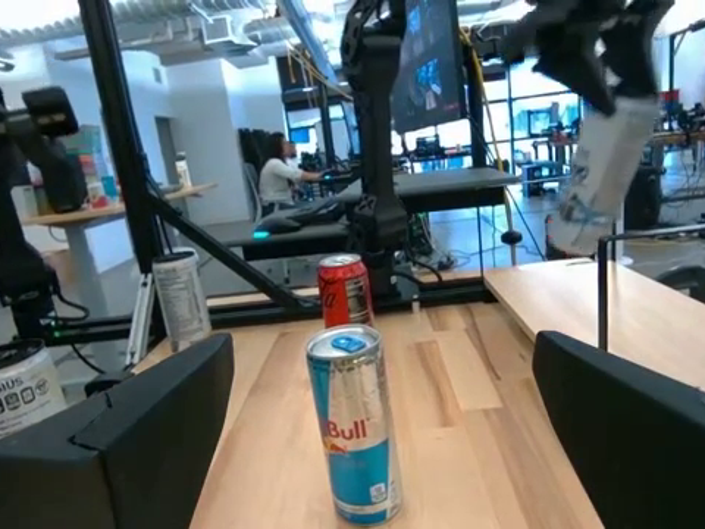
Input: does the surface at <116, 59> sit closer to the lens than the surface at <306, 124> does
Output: Yes.
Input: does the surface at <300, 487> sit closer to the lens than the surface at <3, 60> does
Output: Yes.
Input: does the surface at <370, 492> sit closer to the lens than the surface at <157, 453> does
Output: No.
